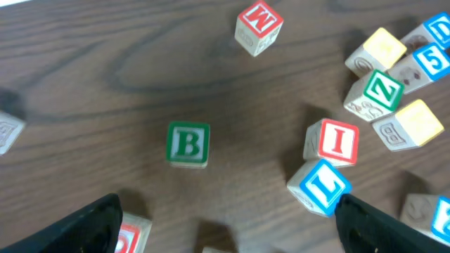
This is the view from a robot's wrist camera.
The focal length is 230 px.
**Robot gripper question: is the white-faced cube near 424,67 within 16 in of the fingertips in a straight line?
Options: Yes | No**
Yes

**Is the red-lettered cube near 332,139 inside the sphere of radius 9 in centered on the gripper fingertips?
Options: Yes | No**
Yes

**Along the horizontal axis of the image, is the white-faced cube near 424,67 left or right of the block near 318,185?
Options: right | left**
right

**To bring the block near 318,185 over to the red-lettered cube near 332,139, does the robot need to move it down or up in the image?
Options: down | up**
up

